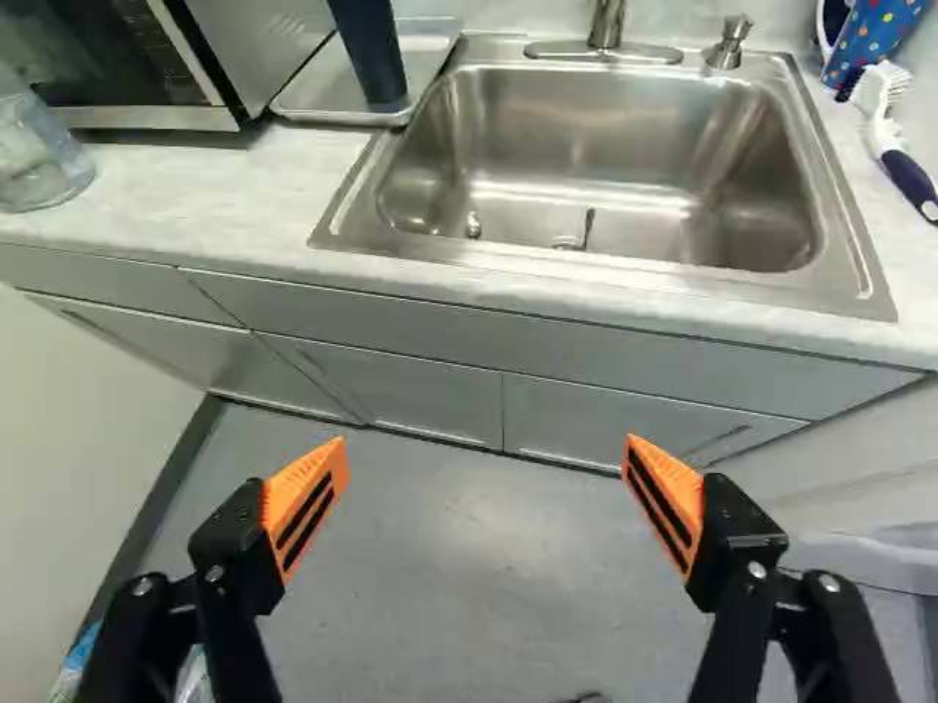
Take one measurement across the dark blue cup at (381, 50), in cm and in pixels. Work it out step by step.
Physical size: about 7.3 cm
Edges: (351, 58), (399, 47)
Apparent size = sqrt((399 - 351)^2 + (58 - 47)^2) = 49 px
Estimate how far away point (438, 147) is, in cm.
62.9
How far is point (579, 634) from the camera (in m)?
0.945
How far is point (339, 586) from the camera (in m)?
1.027
